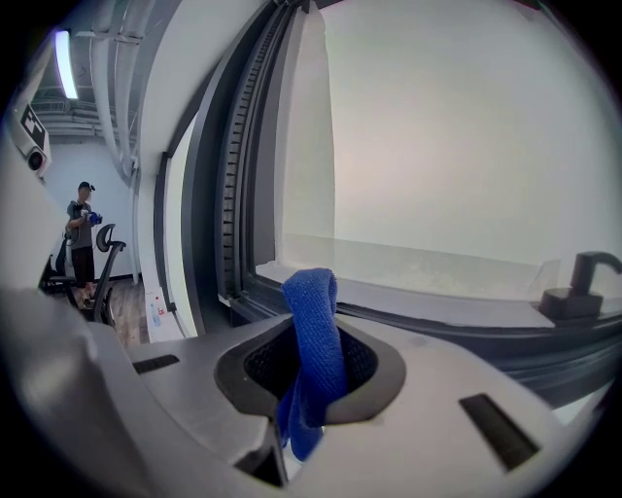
How much distance separates the camera from pixel (407, 326)?
a) 8 cm
b) 6 cm
c) 3 cm
d) 4 cm
=> a
Tell me the distance between the camera and pixel (383, 245).
a) 43 cm
b) 25 cm
c) 14 cm
=> c
What's the z-distance of pixel (398, 170) from the camera?
a) 20 cm
b) 13 cm
=> b
From where this photo was taken, how far away is pixel (219, 198)?
a) 16 cm
b) 28 cm
=> a
